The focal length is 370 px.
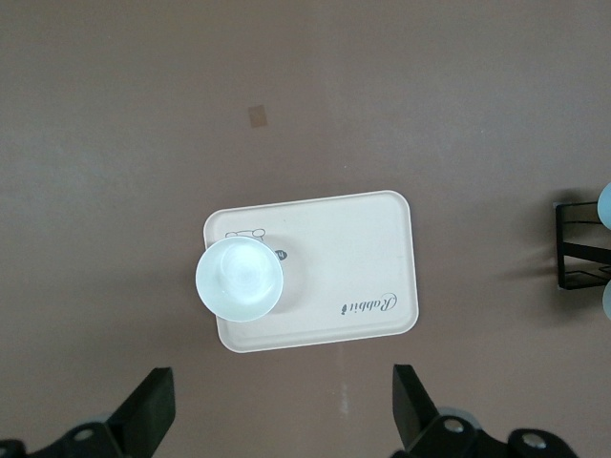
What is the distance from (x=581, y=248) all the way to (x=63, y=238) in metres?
0.749

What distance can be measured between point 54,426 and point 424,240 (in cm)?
64.3

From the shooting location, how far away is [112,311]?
561mm

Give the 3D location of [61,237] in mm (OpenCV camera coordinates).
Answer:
(-369, 6, 548)

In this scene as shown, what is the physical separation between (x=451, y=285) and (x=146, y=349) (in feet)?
1.571

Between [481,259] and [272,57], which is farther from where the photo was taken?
[481,259]

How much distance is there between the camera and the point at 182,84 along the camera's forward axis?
1.732ft

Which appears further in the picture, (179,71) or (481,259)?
(481,259)

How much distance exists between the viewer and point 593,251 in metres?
0.487

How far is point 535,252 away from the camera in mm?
562

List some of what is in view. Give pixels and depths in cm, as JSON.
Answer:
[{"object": "beige tray", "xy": [353, 249], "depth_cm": 55.5}, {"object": "white cup", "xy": [240, 280], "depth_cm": 54.2}]

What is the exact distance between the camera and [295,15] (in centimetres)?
52.0

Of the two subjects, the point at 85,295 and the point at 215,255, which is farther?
the point at 85,295

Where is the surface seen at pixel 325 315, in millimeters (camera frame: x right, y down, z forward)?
(25, 125, 565)

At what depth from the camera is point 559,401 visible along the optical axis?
58.7 cm

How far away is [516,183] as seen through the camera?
551 millimetres

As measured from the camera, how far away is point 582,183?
1.810ft

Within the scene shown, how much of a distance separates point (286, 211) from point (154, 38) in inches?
12.16
